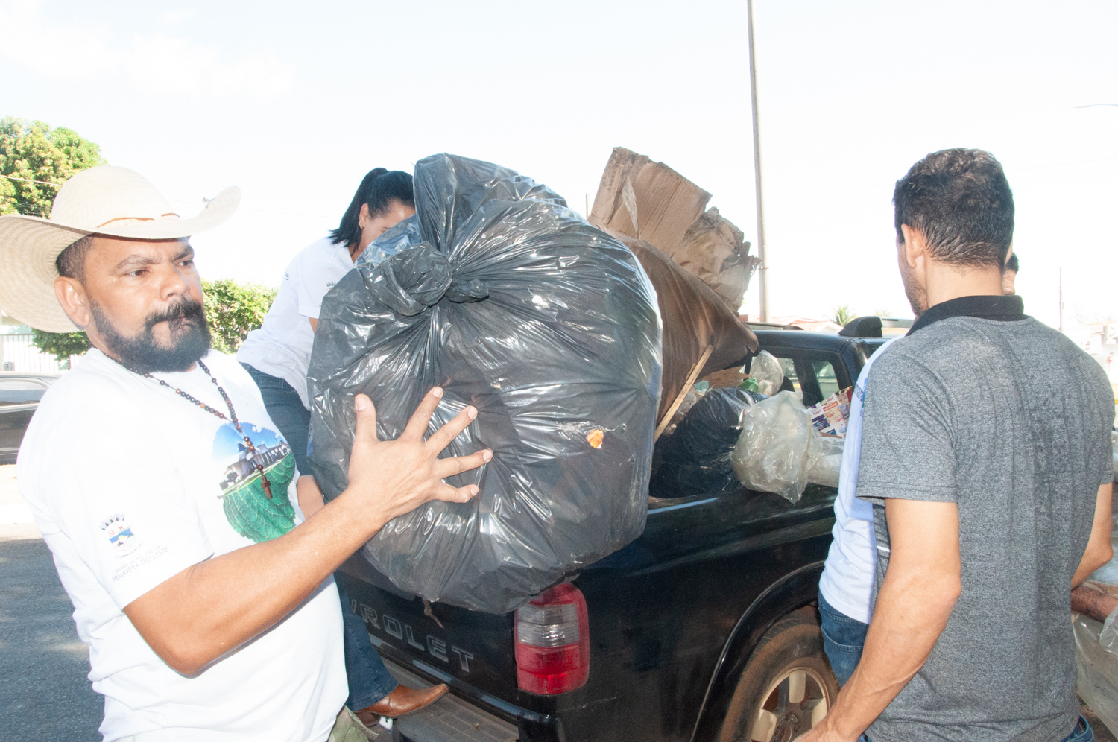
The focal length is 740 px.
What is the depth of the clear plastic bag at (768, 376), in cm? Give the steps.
Edges: (766, 350), (766, 395)
Actual size ~ 21.5 cm
Size in the image = 395 - 350 = 45 px
Depth = focal length * actual size / size in the image = 740 * 21.5 / 45 = 353.6 cm
